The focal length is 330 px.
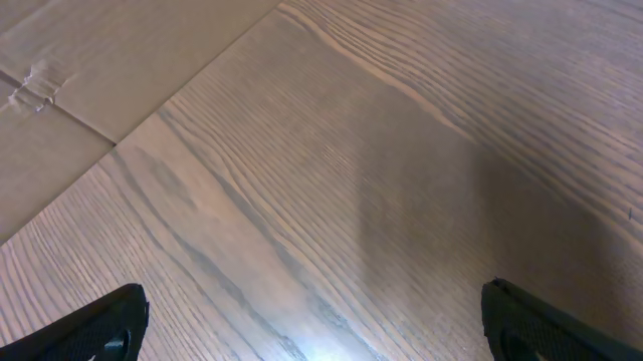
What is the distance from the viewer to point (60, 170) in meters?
0.345

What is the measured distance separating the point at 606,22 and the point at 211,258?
1.478ft

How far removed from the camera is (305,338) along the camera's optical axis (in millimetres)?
262

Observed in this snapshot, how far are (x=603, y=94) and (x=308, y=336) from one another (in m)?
0.340

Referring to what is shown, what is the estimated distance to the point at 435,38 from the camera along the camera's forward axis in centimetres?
35.2

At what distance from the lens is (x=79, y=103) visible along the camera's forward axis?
0.320 meters

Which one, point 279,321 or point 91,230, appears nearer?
point 279,321

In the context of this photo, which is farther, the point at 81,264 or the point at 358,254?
the point at 81,264

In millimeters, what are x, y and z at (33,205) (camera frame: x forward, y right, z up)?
(348, -312, -26)

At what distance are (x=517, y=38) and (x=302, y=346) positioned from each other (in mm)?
363

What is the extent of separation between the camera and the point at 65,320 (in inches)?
2.80

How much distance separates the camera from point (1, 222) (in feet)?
1.100

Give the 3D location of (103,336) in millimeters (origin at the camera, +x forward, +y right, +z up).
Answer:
(78, -53, -38)

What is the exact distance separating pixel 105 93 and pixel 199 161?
117 millimetres

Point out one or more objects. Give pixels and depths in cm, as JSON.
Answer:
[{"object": "cardboard-coloured floor", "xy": [90, 60], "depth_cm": 30.5}]

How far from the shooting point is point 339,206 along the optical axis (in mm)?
299

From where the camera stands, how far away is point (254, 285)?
0.285 m
